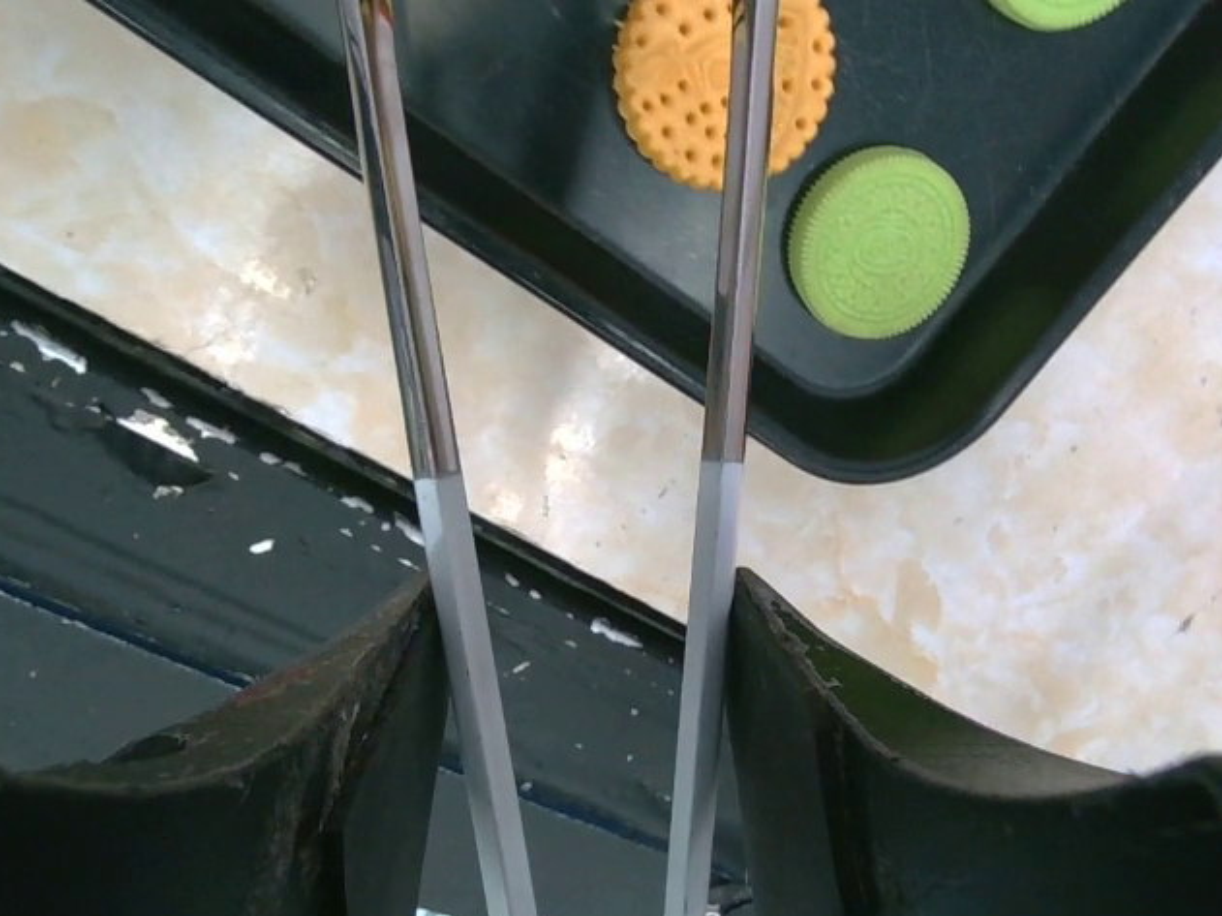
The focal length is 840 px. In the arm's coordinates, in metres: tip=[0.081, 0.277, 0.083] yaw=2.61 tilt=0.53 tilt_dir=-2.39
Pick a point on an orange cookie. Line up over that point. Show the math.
Orange cookie: pixel (671, 57)
Going straight down, the gripper lands at: (547, 448)
Gap right in the image ≈ 0.025 m
Gap up in the image ≈ 0.091 m
Image right, in the arm's axes = (cos(yaw), sin(yaw)) = (cos(2.61), sin(2.61)) = (-0.862, 0.507)
Image up, in the arm's axes = (-sin(yaw), cos(yaw)) = (-0.507, -0.862)
Move = gap right × image right + gap up × image up = 0.025 × (-0.862, 0.507) + 0.091 × (-0.507, -0.862) = (-0.068, -0.066) m
Target = tip + move = (0.081, 0.277) + (-0.068, -0.066) = (0.013, 0.211) m
Length of the move = √((-0.068)² + (-0.066)²) = 0.095 m
Lined up to begin with (within 0.02 m)? 0.095 ≥ 0.02, so no
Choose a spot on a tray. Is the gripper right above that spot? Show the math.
Tray: pixel (1075, 124)
Going straight down, the gripper lands at: (547, 448)
Gap right in the image ≈ 0.131 m
Gap up in the image ≈ 0.081 m
Image right, in the arm's axes = (cos(yaw), sin(yaw)) = (cos(2.61), sin(2.61)) = (-0.862, 0.507)
Image up, in the arm's axes = (-sin(yaw), cos(yaw)) = (-0.507, -0.862)
Move = gap right × image right + gap up × image up = 0.131 × (-0.862, 0.507) + 0.081 × (-0.507, -0.862) = (-0.154, -0.003) m
Target = tip + move = (0.081, 0.277) + (-0.154, -0.003) = (-0.073, 0.274) m
Length of the move = √((-0.154)² + (-0.003)²) = 0.154 m
Lined up (within 0.02 m)? 0.154 ≥ 0.02, so no
